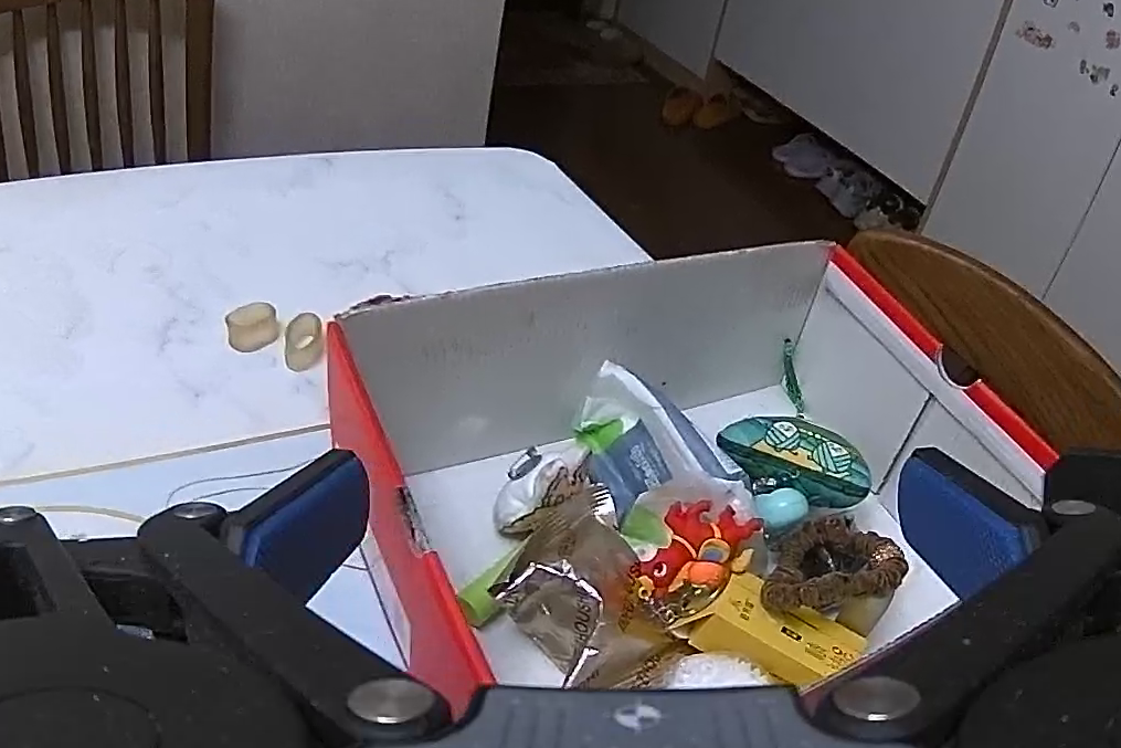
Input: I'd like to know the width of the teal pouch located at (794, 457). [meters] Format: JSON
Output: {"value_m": 0.037}
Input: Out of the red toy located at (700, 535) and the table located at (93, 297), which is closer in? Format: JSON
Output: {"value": "red toy"}
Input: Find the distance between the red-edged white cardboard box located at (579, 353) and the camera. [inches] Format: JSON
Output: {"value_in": 16.2}
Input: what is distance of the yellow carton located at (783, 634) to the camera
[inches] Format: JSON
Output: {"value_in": 12.7}
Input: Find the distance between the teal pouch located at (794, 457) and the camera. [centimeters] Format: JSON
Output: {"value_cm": 40.3}
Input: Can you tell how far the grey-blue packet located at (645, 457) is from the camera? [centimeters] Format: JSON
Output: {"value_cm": 38.8}
